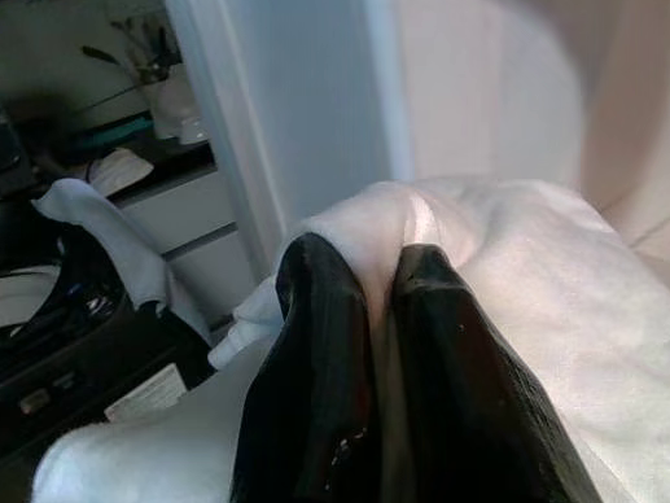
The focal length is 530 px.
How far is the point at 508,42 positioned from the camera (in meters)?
0.253

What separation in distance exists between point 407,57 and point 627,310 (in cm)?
14.4

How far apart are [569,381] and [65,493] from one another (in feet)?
0.295

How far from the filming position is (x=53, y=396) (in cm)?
43.2

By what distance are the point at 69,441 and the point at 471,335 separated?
59mm

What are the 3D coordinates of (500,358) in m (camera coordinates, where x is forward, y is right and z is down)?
(0.067, 0.021, 0.013)

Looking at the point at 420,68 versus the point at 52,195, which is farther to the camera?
the point at 52,195

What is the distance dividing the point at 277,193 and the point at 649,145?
25.5cm

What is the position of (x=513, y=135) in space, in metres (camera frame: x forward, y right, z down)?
(0.278, 0.095, -0.062)

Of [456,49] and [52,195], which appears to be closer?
[456,49]

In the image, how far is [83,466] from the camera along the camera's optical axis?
73mm

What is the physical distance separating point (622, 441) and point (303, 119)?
23.7cm

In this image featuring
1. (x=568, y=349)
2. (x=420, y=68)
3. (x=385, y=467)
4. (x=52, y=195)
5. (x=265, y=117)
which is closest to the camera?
(x=385, y=467)

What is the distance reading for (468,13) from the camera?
9.19 inches

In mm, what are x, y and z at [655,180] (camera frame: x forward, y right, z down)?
(375, 229, -51)

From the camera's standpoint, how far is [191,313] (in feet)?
1.637

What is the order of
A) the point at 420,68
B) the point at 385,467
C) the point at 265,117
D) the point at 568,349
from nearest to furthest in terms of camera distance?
1. the point at 385,467
2. the point at 568,349
3. the point at 420,68
4. the point at 265,117

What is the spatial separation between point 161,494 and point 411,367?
0.037 m

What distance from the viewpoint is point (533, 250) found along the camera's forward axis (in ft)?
0.412

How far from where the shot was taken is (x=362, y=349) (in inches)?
2.67

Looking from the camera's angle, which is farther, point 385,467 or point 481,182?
point 481,182

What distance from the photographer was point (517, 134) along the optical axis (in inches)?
10.99

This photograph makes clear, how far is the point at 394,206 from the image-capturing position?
0.103 metres
